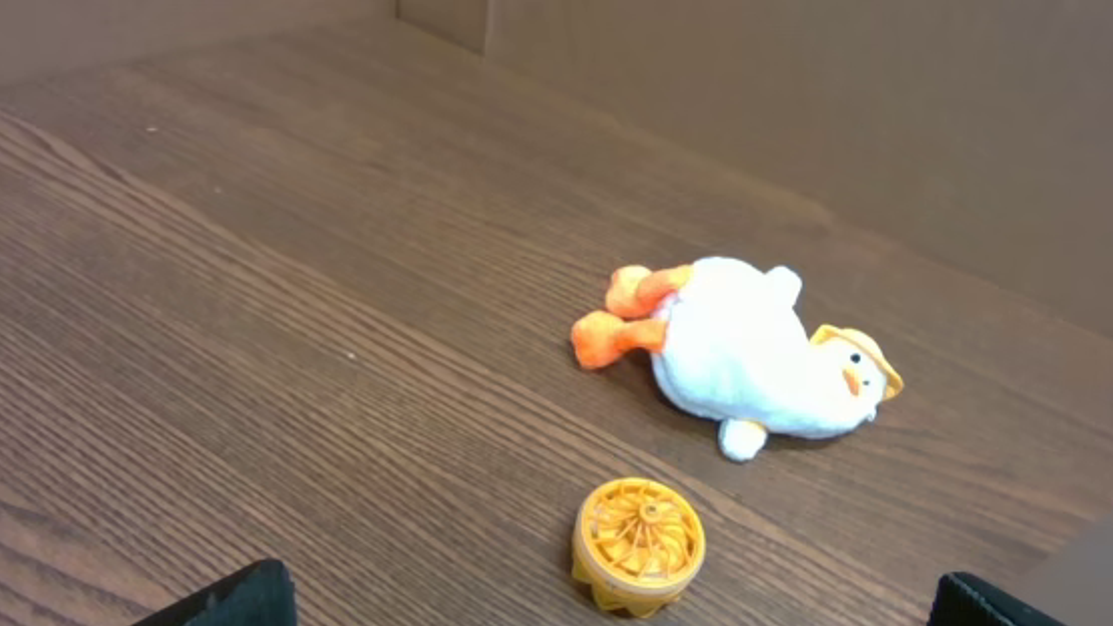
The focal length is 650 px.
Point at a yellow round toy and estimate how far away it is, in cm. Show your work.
Location: (638, 530)
Opposite edges: (573, 534), (703, 560)
Size in pixels = √((703 - 573)² + (560 - 534)²) = 133 px
Actual size ≈ 5.1 cm
Distance from the camera = focal length · actual size / size in pixels = 650 · 5.1 / 133 = 24.9 cm
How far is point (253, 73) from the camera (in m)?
0.51
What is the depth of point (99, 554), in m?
0.22
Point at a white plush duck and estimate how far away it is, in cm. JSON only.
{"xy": [755, 378], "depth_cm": 30.9}
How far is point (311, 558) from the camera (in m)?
0.24
